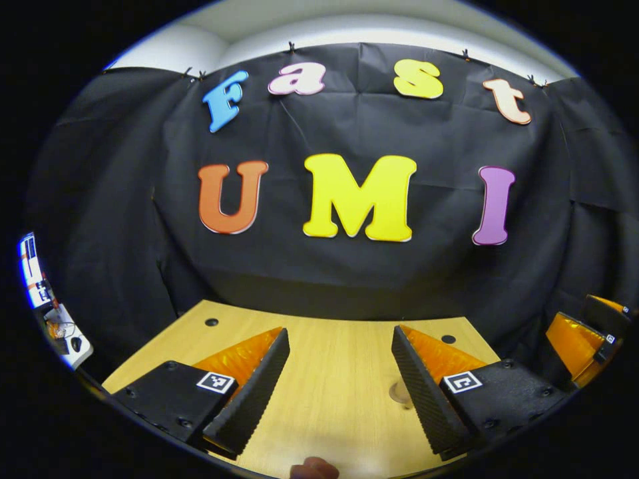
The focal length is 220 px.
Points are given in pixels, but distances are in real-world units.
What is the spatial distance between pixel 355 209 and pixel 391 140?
0.150m

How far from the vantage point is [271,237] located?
38.1cm

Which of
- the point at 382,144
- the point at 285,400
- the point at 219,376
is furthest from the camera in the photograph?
the point at 382,144

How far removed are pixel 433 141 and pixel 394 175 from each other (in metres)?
0.103

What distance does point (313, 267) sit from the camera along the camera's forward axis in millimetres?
381

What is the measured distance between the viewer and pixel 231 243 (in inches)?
16.07

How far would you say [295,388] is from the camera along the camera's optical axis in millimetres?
222

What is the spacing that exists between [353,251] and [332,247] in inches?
1.47

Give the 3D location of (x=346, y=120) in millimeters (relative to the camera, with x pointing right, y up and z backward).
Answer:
(40, 233, -313)

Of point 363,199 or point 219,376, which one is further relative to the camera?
point 363,199

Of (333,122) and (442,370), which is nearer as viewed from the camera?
(442,370)

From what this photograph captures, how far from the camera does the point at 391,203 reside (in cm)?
32.9

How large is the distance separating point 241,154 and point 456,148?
39.4 centimetres

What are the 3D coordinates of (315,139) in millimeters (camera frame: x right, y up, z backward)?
(-11, 193, -327)

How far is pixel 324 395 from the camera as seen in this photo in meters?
0.210

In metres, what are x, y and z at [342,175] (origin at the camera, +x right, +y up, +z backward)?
(0.036, 0.119, -0.334)

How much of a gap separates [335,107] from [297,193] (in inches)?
7.61

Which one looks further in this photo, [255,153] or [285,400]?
[255,153]

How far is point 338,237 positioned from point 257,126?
0.293m

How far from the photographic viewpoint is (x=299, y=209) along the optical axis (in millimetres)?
362

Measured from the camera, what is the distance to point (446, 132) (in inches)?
10.91

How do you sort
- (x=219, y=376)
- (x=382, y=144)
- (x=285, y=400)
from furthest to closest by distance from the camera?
(x=382, y=144), (x=285, y=400), (x=219, y=376)

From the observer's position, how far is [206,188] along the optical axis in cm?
39.0
